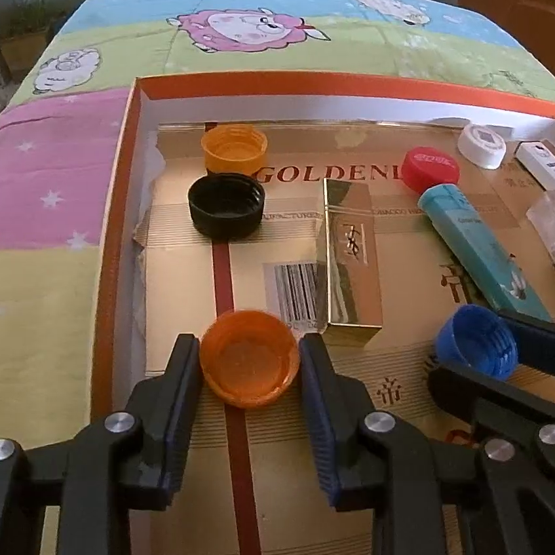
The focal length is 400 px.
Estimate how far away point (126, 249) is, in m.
0.143
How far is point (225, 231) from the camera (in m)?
0.153
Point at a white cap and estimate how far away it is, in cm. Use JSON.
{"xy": [479, 145], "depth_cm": 20.0}
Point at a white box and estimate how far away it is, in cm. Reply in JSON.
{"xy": [552, 175], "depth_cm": 18.9}
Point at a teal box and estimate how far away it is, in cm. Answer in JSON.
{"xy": [458, 223], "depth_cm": 15.4}
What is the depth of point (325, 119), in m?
0.215
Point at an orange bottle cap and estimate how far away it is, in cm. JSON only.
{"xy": [247, 352], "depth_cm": 12.2}
